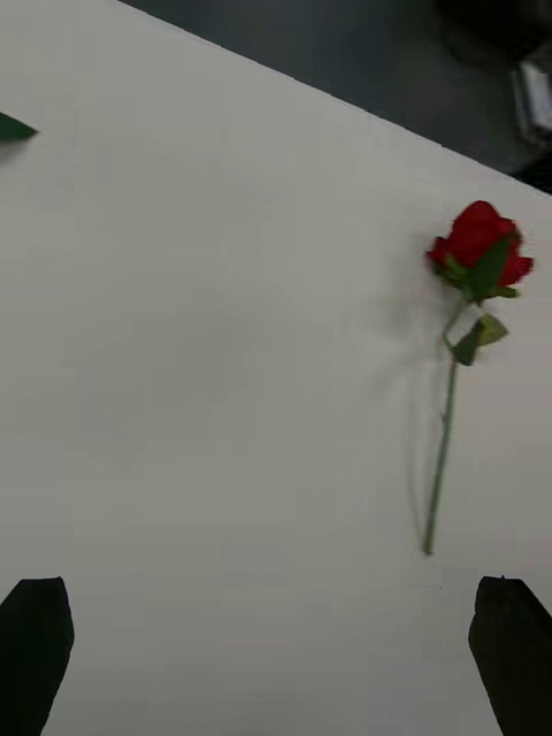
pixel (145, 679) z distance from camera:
23.9 centimetres
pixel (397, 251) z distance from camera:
42.0 centimetres
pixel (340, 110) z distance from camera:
42.6 centimetres
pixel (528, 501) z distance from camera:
42.8 centimetres
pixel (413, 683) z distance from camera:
31.9 centimetres
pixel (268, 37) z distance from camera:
156.5 centimetres
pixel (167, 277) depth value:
30.0 centimetres
